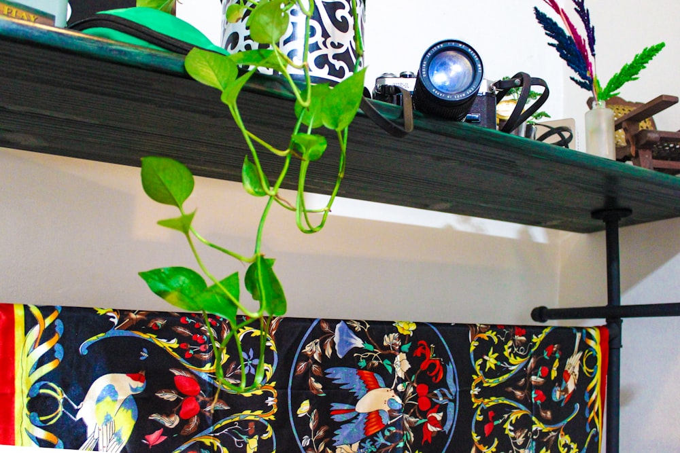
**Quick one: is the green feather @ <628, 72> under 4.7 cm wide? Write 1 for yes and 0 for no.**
1

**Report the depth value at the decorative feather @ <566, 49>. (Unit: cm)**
104.7 cm

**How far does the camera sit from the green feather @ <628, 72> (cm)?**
104.2 cm

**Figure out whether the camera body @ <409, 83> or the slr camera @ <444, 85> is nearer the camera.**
the slr camera

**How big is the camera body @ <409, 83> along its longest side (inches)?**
5.4 in

